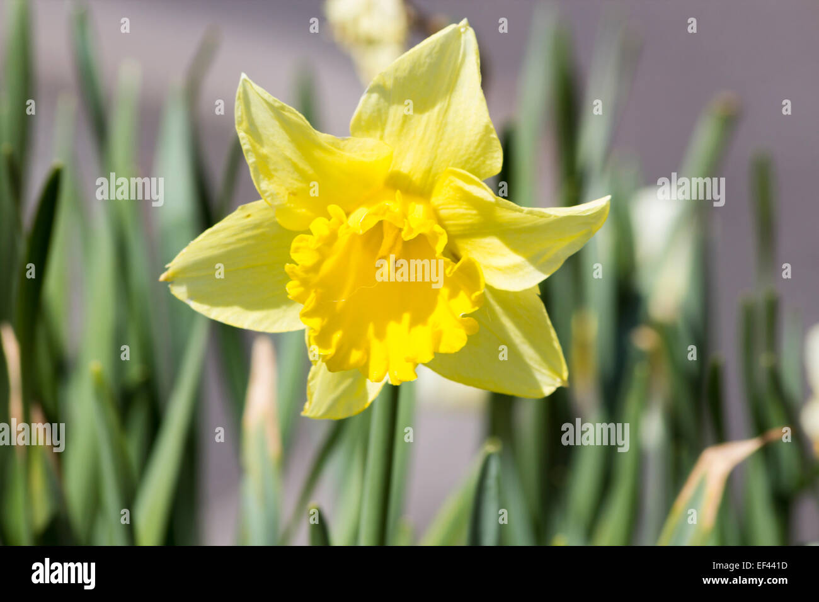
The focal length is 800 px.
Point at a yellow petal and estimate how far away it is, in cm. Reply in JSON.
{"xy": [512, 230], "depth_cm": 15.8}
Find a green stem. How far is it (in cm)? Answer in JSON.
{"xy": [378, 469], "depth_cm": 17.7}
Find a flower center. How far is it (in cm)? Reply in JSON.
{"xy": [382, 288], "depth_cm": 17.8}
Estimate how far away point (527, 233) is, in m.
0.16
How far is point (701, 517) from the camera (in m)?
0.22
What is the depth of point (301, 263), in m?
0.16
